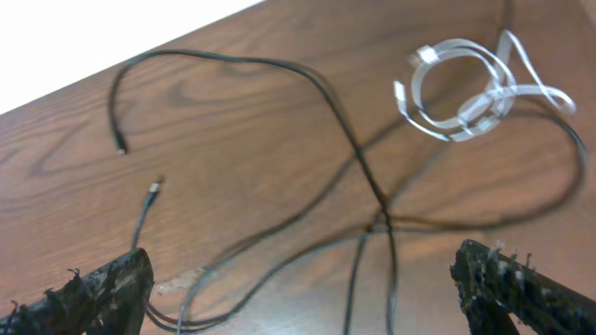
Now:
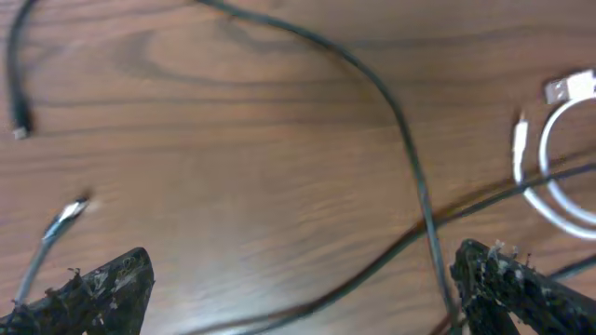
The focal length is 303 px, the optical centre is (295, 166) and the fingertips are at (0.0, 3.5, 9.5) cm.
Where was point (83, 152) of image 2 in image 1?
[157, 155]
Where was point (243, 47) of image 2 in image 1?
[236, 78]
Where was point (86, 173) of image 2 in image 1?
[160, 168]
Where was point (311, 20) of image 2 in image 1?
[271, 53]
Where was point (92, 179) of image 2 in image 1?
[164, 170]
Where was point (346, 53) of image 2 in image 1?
[294, 67]
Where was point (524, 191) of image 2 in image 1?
[409, 120]
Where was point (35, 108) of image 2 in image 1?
[127, 137]
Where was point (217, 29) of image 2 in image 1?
[219, 71]
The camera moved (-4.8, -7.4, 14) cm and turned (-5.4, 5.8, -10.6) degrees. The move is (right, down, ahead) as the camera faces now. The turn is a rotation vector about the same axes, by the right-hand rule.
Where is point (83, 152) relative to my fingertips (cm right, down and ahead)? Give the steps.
Match in image 1: (157, 155)
Lens distortion: small
Without the rotation = (157, 155) rotated by (5.4, -5.8, 10.6) degrees = (124, 95)
Parallax in y = 95 - 152 = -57 px
Pixels from centre = 95 - 166 = -71 px
Depth = (focal length * move down - pixels from centre * move ahead) / parallax = (303 * (-7.4) - (-71) * 14) / (-57) = (-2242.2 - (-994)) / (-57) = -1248.2 / (-57) = 21.9 cm
Right of the camera ~ -15.5 cm
Down from the camera ~ -1.0 cm
From the fingertips = (right, down, depth) - fingertips = (-15.5, -1.0, 21.9) - (0.0, 3.5, 9.5) = (-15.5, -4.5, 12.4) cm
Between the fingers? no
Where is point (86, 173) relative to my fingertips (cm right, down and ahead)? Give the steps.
Match in image 1: (160, 168)
Lens distortion: small
Without the rotation = (160, 168) rotated by (5.4, -5.8, 10.6) degrees = (125, 109)
Parallax in y = 109 - 173 = -64 px
Pixels from centre = 109 - 166 = -57 px
Depth = (focal length * move down - pixels from centre * move ahead) / parallax = (303 * (-7.4) - (-57) * 14) / (-64) = (-2242.2 - (-798)) / (-64) = -1444.2 / (-64) = 22.6 cm
Right of the camera ~ -15.8 cm
Down from the camera ~ 0.5 cm
From the fingertips = (right, down, depth) - fingertips = (-15.8, 0.5, 22.6) - (0.0, 3.5, 9.5) = (-15.8, -3.0, 13.1) cm
Between the fingers? no
